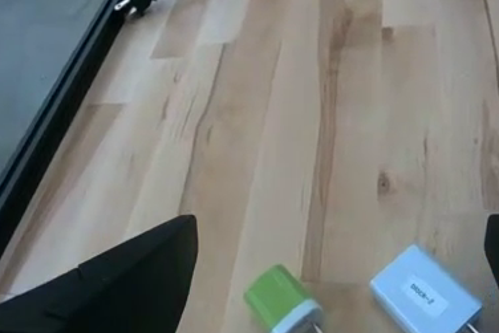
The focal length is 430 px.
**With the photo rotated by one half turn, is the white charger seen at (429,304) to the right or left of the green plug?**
left

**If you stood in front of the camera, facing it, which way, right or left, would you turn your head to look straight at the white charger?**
left

